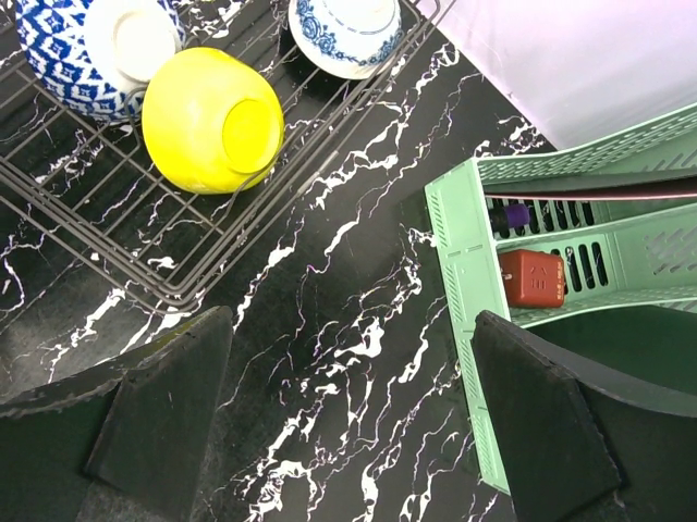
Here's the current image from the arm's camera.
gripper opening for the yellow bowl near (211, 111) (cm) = 10.0
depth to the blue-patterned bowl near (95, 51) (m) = 0.285
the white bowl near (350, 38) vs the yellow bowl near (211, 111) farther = white bowl
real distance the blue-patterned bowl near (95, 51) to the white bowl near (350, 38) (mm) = 215
